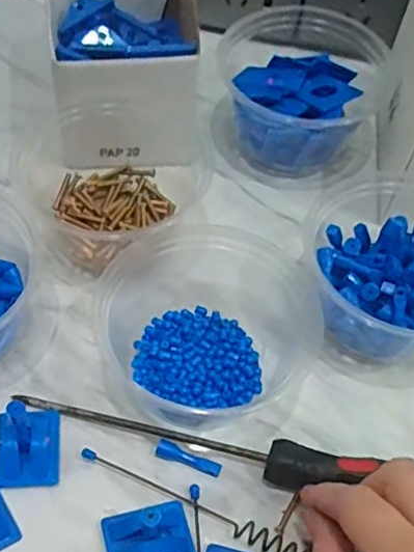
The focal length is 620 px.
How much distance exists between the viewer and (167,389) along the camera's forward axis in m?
0.346

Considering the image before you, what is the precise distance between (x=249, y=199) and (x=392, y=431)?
0.622 ft

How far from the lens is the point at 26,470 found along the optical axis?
311mm

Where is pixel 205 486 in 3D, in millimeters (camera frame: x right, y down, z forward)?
(0, 113, 320)

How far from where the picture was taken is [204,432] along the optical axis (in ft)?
1.113

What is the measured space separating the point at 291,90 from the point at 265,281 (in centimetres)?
13.1

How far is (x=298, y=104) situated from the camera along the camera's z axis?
44.9 centimetres

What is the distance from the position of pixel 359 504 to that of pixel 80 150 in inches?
12.09

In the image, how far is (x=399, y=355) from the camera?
1.271 feet

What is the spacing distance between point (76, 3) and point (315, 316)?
0.272m

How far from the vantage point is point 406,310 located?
362mm

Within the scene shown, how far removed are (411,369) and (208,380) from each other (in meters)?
0.127

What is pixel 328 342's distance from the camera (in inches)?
15.22

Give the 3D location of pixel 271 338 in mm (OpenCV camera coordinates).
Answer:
(38, 39, 377)

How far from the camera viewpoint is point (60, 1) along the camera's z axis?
1.570 feet

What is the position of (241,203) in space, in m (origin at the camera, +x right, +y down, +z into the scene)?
(0.023, -0.046, 0.454)

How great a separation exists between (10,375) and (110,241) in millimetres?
104

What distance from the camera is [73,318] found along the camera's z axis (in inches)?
15.21
